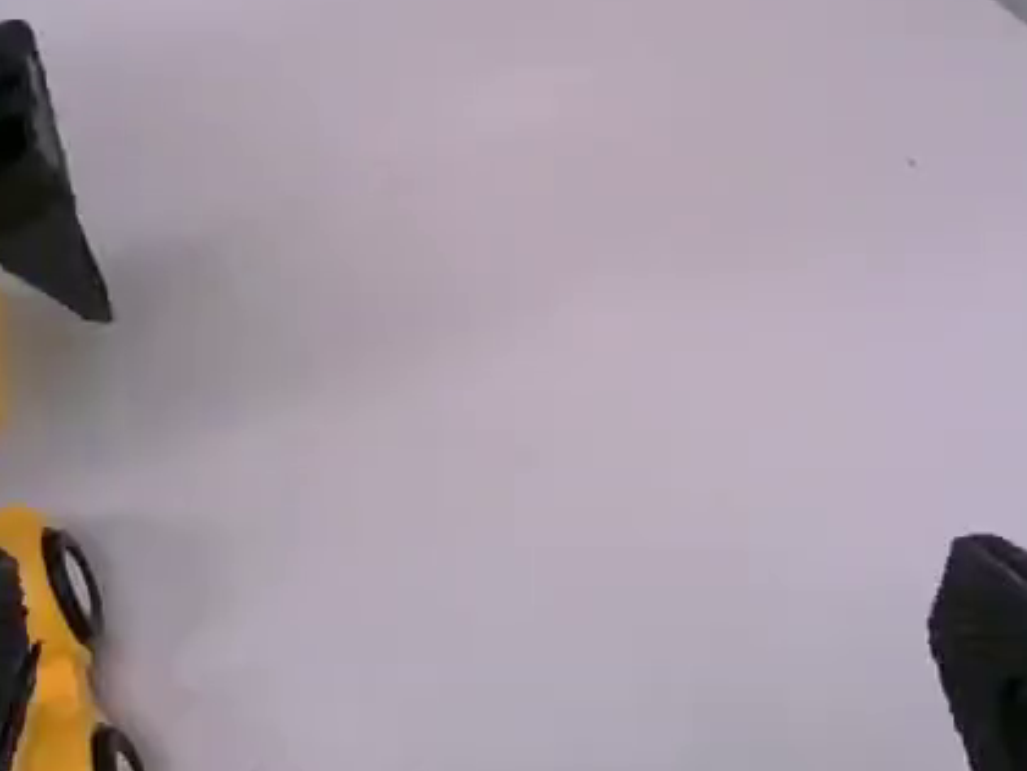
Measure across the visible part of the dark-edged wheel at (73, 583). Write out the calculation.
Actual size ≈ 2.8 cm
Opposite edges: (48, 528), (97, 637)
Apparent size = √((97 - 48)² + (637 - 528)²) = 120 px
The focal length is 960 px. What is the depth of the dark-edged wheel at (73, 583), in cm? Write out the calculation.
Distance from the camera = focal length × actual size / apparent size = 960 × 2.8 / 120 = 22.4 cm
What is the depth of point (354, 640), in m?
0.229
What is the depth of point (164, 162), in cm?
32.2
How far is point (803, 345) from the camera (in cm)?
27.6
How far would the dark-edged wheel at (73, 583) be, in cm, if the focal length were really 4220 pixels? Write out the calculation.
Distance from the camera = focal length × actual size / apparent size = 4220 × 2.8 / 120 = 98.5 cm
